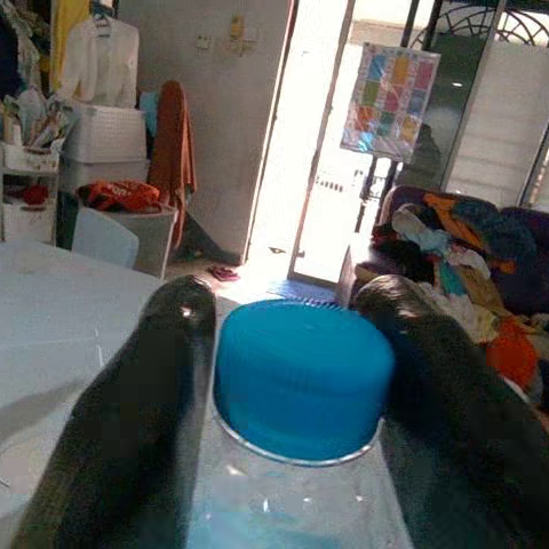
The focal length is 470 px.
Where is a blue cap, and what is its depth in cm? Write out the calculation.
Pixel: (302, 371)
Edge pixels: (215, 372), (385, 394)
Span in pixels = sqrt((385 - 215)**2 + (394 - 372)**2) = 171 px
True span ~ 2.8 cm
Distance from the camera = focal length * true span / span in pixels = 470 * 2.8 / 171 = 7.7 cm
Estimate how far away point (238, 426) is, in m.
0.075
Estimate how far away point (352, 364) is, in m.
0.072
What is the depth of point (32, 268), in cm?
65.1
